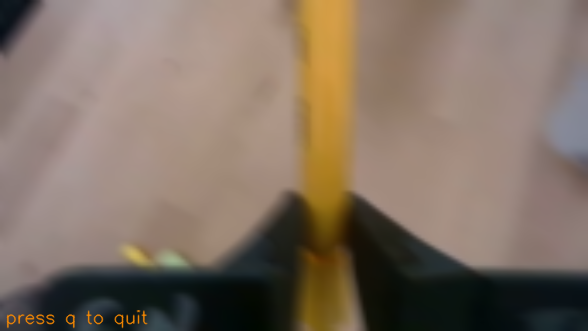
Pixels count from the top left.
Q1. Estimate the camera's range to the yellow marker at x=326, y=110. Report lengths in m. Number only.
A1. 0.09

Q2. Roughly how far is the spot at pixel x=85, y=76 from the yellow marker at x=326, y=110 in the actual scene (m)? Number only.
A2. 0.25

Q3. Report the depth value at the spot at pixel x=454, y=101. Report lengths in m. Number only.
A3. 0.27

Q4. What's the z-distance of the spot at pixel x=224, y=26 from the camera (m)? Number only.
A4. 0.27

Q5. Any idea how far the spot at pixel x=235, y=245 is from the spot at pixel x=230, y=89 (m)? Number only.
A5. 0.13

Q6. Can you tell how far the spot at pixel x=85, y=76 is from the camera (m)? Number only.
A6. 0.25

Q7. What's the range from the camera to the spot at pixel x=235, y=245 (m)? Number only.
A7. 0.23

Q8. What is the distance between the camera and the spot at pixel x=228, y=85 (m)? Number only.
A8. 0.26

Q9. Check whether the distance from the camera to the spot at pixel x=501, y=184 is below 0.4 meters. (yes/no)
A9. yes

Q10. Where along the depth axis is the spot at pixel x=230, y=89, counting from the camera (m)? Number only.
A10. 0.26

